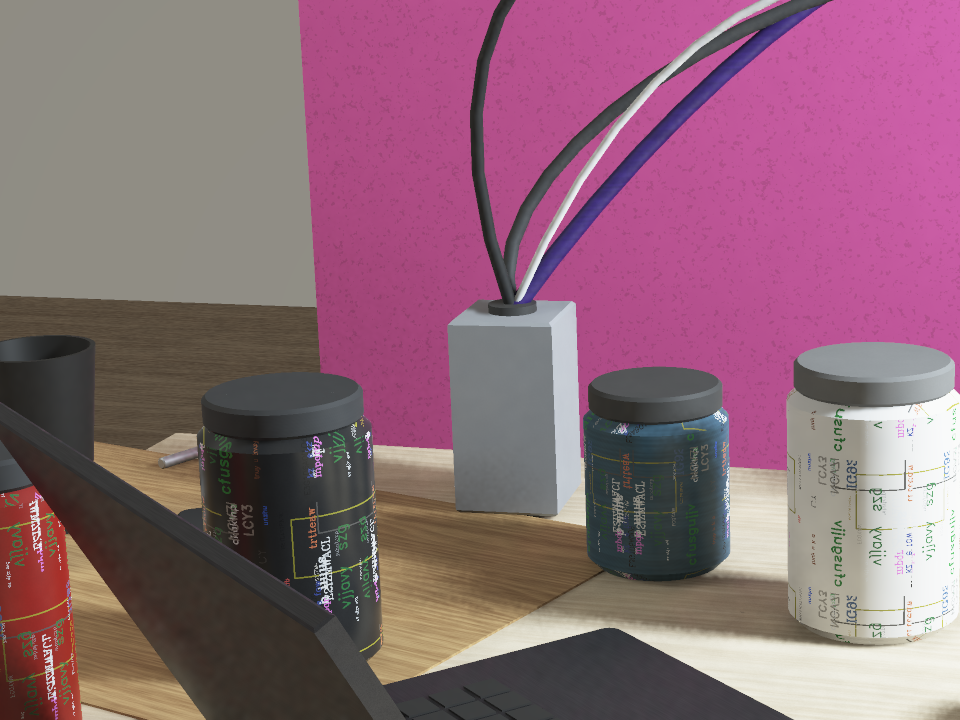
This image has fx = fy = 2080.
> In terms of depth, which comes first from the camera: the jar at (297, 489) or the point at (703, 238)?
That would be the jar at (297, 489).
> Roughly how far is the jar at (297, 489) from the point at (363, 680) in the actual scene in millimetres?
They're about 391mm apart.
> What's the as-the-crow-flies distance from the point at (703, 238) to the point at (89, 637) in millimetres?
The distance is about 683mm.
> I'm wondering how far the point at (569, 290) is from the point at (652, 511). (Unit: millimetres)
Roughly 548mm.
